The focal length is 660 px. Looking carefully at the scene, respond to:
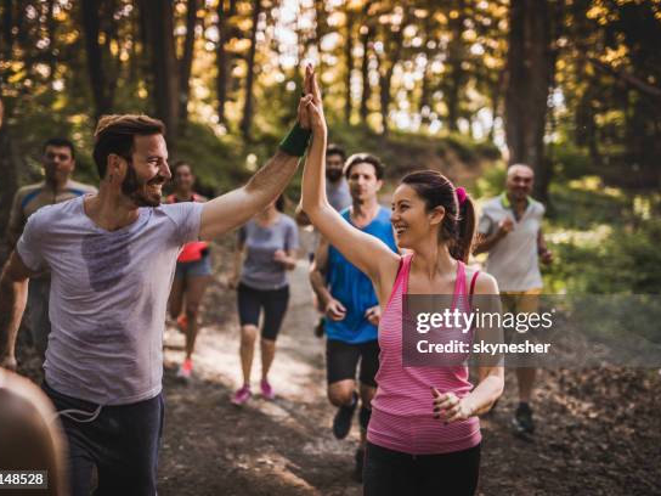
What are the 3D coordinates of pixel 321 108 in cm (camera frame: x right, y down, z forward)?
(-5, -69, 326)

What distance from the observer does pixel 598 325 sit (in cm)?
1079

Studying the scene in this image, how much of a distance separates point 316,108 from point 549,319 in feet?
27.8

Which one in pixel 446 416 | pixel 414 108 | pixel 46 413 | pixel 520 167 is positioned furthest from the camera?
pixel 414 108

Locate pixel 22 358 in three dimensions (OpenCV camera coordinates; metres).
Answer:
(-3.48, 1.24, 7.43)

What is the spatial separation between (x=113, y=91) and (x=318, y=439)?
11.2 meters

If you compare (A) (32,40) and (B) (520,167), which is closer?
(B) (520,167)

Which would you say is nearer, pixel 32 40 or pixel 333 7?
pixel 32 40

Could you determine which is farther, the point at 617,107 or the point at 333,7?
the point at 333,7

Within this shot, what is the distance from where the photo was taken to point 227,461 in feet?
19.9

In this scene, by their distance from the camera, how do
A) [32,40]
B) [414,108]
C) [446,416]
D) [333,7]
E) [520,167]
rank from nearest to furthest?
1. [446,416]
2. [520,167]
3. [32,40]
4. [333,7]
5. [414,108]

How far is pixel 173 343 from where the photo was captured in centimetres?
981

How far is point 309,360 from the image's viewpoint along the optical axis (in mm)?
9682

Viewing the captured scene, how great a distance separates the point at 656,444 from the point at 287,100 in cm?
2636

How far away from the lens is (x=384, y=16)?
29.1m

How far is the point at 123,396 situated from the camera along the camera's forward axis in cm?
313

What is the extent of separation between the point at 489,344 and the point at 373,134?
3311 centimetres

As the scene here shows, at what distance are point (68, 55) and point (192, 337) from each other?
9.34m

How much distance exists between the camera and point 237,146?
76.2 ft

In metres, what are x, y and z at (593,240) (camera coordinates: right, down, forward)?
(5.78, -0.17, 14.36)

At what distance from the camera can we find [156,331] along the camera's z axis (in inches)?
128

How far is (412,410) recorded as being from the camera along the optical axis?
3.10 m

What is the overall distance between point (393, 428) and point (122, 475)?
1317 millimetres
